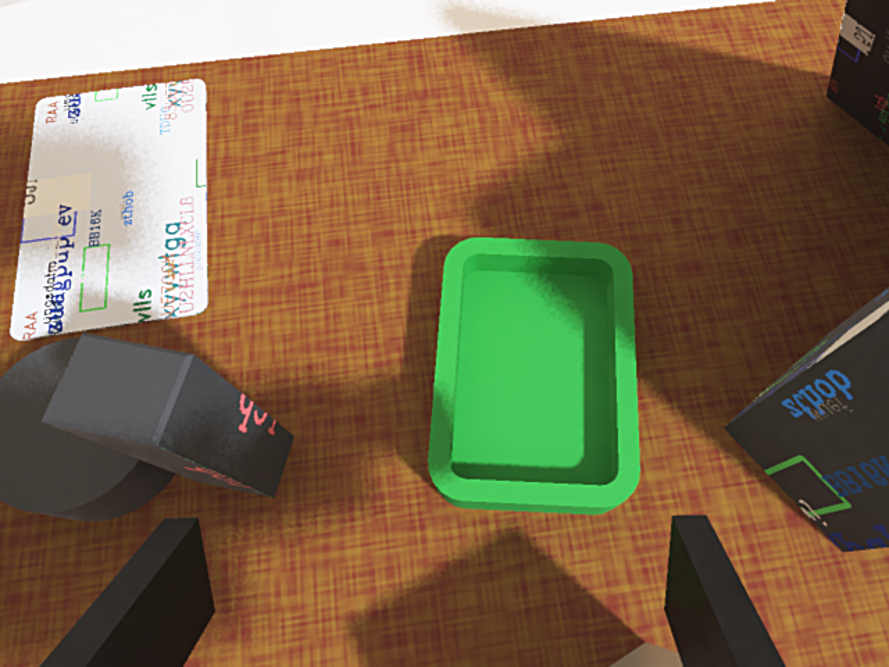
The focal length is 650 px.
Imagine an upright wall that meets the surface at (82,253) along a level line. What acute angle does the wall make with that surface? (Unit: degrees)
90
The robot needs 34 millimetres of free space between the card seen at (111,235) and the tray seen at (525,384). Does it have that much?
Yep.
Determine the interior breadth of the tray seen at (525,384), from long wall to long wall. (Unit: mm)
40
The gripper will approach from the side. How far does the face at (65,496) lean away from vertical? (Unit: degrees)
90
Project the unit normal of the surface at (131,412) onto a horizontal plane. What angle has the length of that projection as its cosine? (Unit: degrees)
90
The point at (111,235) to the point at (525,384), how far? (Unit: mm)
131
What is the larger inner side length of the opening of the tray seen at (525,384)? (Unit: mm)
60
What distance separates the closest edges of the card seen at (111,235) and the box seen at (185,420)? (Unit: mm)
33
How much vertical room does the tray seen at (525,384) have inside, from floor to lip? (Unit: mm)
10
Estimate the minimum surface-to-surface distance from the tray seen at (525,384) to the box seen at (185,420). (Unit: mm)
37
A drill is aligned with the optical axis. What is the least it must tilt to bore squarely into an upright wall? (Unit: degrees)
68
